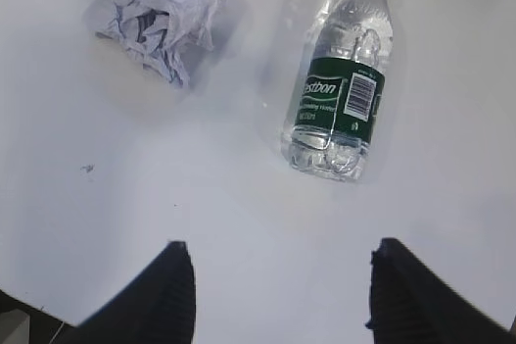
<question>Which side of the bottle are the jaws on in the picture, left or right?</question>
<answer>Left</answer>
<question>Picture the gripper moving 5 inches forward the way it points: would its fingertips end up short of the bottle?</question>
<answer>Yes</answer>
